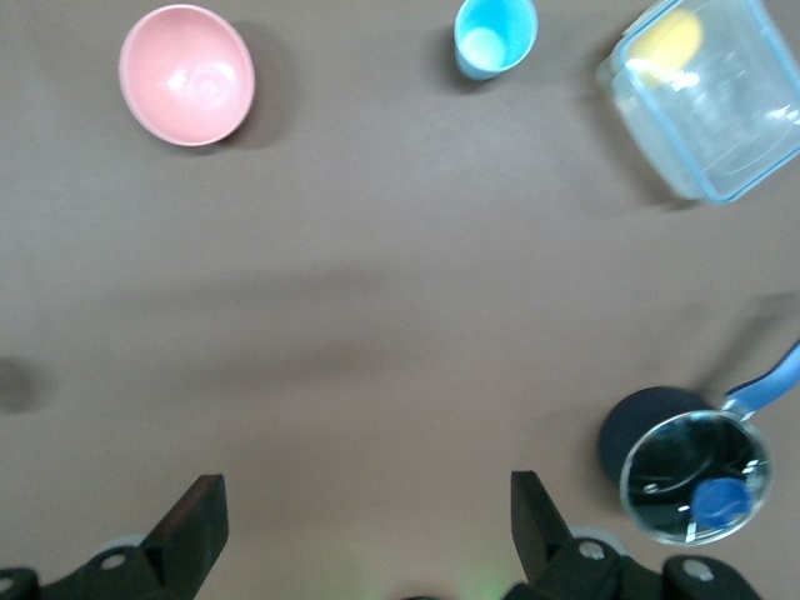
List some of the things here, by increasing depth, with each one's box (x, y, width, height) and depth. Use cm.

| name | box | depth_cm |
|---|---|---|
| yellow object | [626, 9, 78, 77] | 47.9 |
| clear plastic container | [598, 0, 202, 204] | 50.1 |
| blue object | [690, 478, 61, 51] | 51.5 |
| light blue cup | [454, 0, 85, 80] | 52.3 |
| pink bowl | [119, 5, 136, 141] | 52.7 |
| blue object | [726, 341, 74, 73] | 54.3 |
| dark blue saucepan | [599, 342, 201, 203] | 60.2 |

